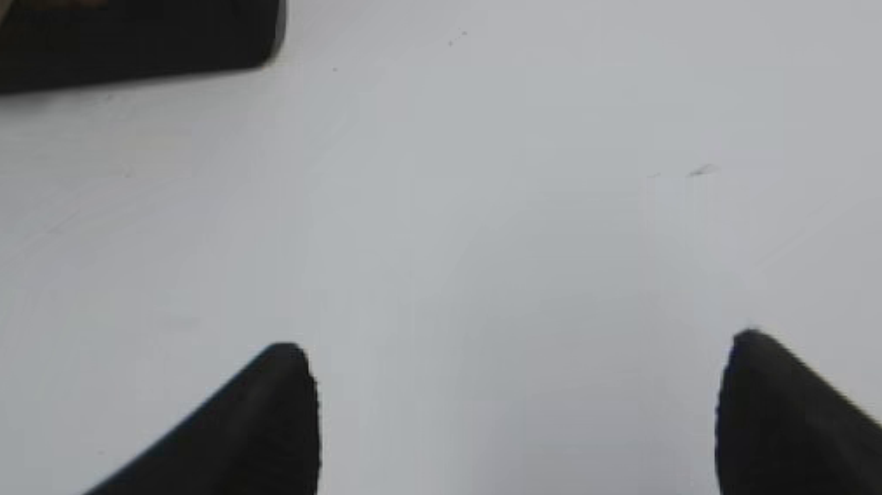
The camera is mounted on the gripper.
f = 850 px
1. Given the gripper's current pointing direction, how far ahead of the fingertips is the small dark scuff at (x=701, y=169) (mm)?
274mm
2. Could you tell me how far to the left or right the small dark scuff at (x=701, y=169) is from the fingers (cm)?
8.9cm to the right
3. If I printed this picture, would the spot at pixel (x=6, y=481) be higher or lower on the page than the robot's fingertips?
lower
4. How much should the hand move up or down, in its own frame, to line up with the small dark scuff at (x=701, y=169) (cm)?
6.7cm down
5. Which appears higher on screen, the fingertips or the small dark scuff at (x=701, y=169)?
the small dark scuff at (x=701, y=169)
